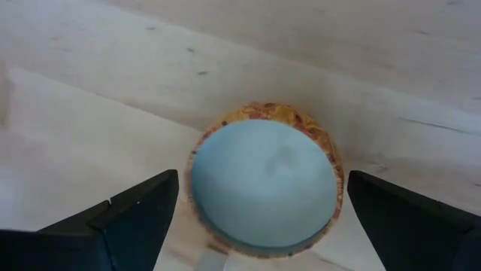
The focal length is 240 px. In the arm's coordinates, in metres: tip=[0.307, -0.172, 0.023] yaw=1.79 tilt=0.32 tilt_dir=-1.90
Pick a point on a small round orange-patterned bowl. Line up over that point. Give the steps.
Small round orange-patterned bowl: pixel (248, 193)
Where the gripper would land: (265, 180)
Gap right in the image ~ -0.007 m
Gap up in the image ~ -0.005 m
Image right, in the arm's axes = (cos(yaw), sin(yaw)) = (cos(1.79), sin(1.79)) = (-0.217, 0.976)
Image up, in the arm's axes = (-sin(yaw), cos(yaw)) = (-0.976, -0.217)
Move = gap right * image right + gap up * image up = -0.007 * (-0.217, 0.976) + (-0.005) * (-0.976, -0.217) = (0.006, -0.006) m
New position = tip + move = (0.307, -0.172) + (0.006, -0.006) = (0.313, -0.178) m
Distance to move = sqrt(0.006**2 + (-0.006)**2) = 0.008 m
Lined up before moving (within 0.02 m)? 0.008 < 0.02, so yes
